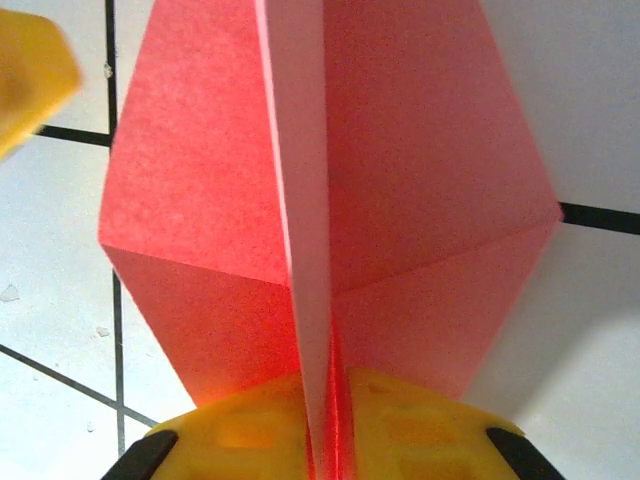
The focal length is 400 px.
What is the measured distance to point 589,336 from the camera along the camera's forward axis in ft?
0.266

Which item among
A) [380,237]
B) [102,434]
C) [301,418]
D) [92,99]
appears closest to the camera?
[301,418]

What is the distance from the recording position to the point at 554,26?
0.073 meters

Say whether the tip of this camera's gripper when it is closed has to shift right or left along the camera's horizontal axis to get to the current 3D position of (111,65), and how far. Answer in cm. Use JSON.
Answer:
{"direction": "left", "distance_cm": 6.5}

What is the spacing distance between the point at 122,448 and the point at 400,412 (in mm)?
137

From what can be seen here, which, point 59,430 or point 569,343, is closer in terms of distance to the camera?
point 569,343

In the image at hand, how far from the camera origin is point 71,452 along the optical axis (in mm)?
173

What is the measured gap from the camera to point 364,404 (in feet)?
0.234

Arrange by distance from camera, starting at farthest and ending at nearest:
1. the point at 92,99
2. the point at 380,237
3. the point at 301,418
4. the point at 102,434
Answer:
the point at 102,434 → the point at 92,99 → the point at 380,237 → the point at 301,418

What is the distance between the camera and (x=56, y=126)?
0.134 meters

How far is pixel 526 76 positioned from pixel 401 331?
6.0cm

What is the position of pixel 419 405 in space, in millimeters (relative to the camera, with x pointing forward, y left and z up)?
(71, -18, -29)

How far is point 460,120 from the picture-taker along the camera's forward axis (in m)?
0.081

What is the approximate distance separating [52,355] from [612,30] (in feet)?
0.679

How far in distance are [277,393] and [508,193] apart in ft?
0.205

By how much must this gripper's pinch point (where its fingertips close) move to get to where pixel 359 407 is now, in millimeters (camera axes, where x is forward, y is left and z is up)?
(-22, -5, 5)

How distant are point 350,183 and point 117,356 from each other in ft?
0.374

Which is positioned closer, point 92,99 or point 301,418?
point 301,418

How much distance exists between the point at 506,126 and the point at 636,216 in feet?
0.096

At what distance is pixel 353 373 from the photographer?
8.5cm

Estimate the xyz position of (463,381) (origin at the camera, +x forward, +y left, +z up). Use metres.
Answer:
(0.093, -0.034, -0.033)

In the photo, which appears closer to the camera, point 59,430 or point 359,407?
point 359,407

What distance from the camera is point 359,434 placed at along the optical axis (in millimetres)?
64

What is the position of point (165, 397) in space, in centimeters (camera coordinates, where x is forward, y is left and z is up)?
(14.0, 5.5, -5.4)

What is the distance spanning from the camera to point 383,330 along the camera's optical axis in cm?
9.4

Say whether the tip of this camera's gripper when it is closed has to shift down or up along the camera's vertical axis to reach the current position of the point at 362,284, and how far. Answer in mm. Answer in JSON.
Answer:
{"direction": "up", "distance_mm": 25}

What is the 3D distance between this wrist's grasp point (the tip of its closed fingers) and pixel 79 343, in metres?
0.114
